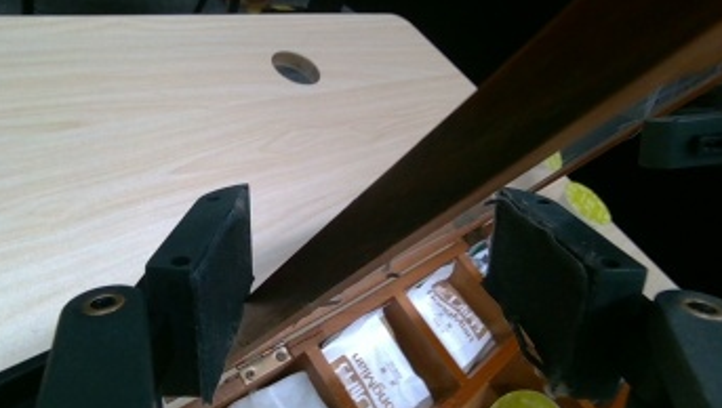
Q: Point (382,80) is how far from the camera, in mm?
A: Roughly 495 millimetres.
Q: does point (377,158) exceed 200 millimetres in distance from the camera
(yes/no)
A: yes
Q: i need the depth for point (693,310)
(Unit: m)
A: Depth: 0.065 metres.
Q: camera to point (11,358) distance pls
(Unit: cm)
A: It's roughly 19.5 centimetres from the lens.
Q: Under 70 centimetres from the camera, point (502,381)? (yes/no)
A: yes
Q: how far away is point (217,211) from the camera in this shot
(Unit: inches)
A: 3.3 inches, roughly.
